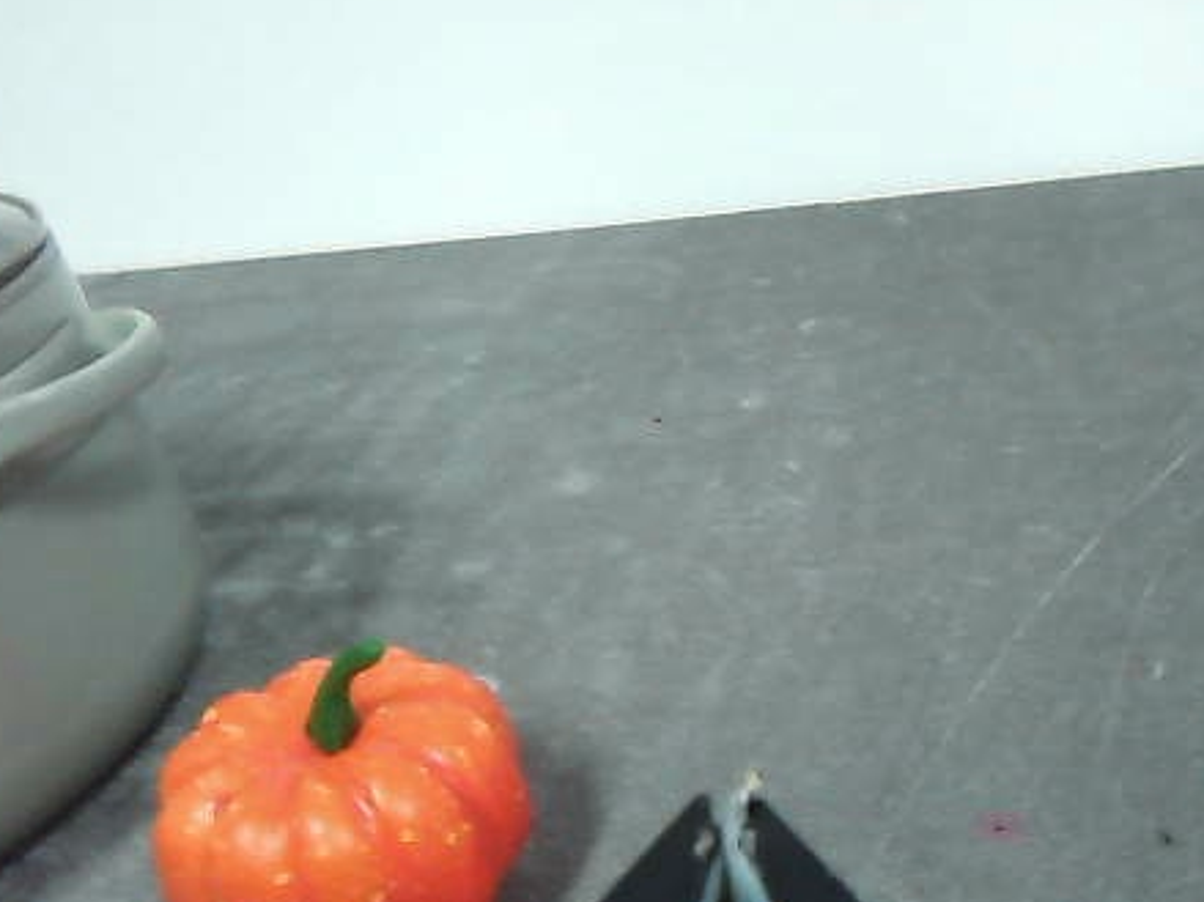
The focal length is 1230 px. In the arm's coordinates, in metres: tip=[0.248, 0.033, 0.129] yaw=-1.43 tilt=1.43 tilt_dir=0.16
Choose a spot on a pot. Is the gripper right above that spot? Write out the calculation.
Pot: at (20, 579)
Where the gripper would land: below the picture
Error right in the picture ≈ -0.177 m
Error up in the picture ≈ 0.159 m
Picture right, in the arm's axes = (cos(yaw), sin(yaw)) = (cos(-1.43), sin(-1.43)) = (0.140, -0.990)
Picture up, in the arm's axes = (-sin(yaw), cos(yaw)) = (0.990, 0.140)
Move = error right × picture right + error up × picture up = -0.177 × (0.140, -0.990) + 0.159 × (0.990, 0.140) = (0.133, 0.197) m
Target = tip + move = (0.248, 0.033) + (0.133, 0.197) = (0.381, 0.230) m
Length of the move = √(0.133² + 0.197²) = 0.238 m
Lined up (within 0.02 m)? 0.238 ≥ 0.02, so no
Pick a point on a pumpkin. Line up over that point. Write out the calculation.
Pumpkin: at (349, 812)
Where the gripper would land: below the picture
Error right in the picture ≈ -0.087 m
Error up in the picture ≈ 0.096 m
Picture right, in the arm's axes = (cos(yaw), sin(yaw)) = (cos(-1.43), sin(-1.43)) = (0.140, -0.990)
Picture up, in the arm's axes = (-sin(yaw), cos(yaw)) = (0.990, 0.140)
Move = error right × picture right + error up × picture up = -0.087 × (0.140, -0.990) + 0.096 × (0.990, 0.140) = (0.083, 0.100) m
Target = tip + move = (0.248, 0.033) + (0.083, 0.100) = (0.331, 0.133) m
Length of the move = √(0.083² + 0.100²) = 0.130 m
Already lined up (within 0.02 m)? 0.130 ≥ 0.02, so no
